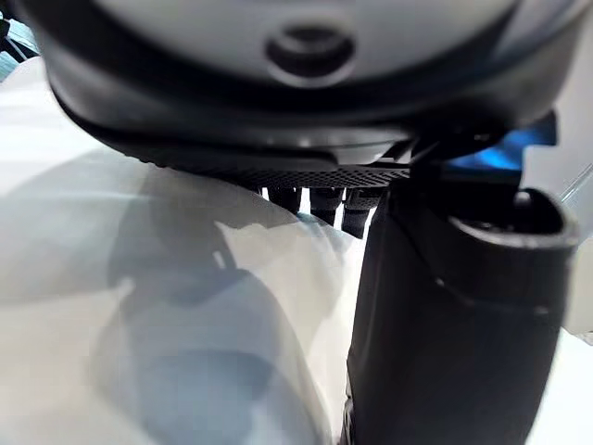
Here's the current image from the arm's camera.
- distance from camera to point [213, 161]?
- 72 mm
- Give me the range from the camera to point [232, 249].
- 95 mm
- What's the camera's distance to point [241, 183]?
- 105 mm
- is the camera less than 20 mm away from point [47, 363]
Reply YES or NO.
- NO
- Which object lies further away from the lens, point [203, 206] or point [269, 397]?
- Point [203, 206]
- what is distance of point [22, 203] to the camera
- 81 mm
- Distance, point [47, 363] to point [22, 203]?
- 56 mm
